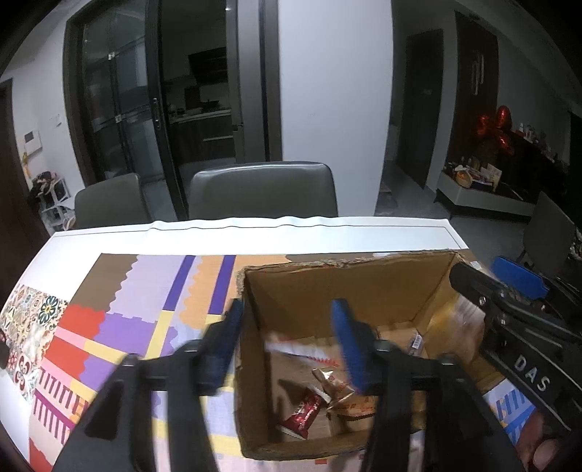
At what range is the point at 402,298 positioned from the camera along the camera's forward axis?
0.241m

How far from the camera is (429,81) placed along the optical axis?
5.686 ft

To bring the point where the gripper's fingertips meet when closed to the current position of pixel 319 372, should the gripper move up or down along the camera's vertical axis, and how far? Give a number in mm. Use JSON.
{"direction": "down", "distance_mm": 110}

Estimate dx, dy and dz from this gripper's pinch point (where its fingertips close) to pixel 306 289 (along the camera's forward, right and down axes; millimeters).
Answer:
(77, 18, 6)

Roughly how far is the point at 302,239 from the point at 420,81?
3081mm

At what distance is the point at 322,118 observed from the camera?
1031 millimetres

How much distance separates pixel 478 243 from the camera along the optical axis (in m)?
1.550

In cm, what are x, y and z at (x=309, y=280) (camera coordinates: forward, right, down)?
(19.9, 1.9, 3.1)

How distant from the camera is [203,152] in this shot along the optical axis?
9.665 ft

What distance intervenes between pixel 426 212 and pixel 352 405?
2281 mm

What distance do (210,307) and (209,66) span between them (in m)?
3.540

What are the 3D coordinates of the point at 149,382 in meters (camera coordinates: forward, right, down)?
(0.061, -0.052, 0.051)

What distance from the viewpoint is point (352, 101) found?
959 mm

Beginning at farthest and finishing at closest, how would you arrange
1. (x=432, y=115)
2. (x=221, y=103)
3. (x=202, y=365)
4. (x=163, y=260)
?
(x=221, y=103) → (x=432, y=115) → (x=163, y=260) → (x=202, y=365)

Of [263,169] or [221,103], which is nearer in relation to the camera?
[263,169]

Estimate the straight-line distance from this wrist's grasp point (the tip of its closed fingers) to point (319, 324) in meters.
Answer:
0.142

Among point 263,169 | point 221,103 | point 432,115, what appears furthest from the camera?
point 221,103

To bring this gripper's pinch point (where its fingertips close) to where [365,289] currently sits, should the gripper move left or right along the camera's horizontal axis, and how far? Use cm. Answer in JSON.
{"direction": "right", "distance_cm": 8.0}

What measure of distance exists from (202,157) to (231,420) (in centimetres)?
342.2

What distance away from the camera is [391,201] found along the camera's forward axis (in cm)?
161.0

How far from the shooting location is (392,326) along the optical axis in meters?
0.281

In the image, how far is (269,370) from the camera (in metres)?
0.248

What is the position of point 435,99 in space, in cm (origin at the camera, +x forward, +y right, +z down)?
(173.8, 169.8, -170.7)

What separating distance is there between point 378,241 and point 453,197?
198.5 cm

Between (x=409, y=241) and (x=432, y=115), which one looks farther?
(x=432, y=115)

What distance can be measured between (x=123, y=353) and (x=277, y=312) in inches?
10.68

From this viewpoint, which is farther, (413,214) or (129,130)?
(413,214)
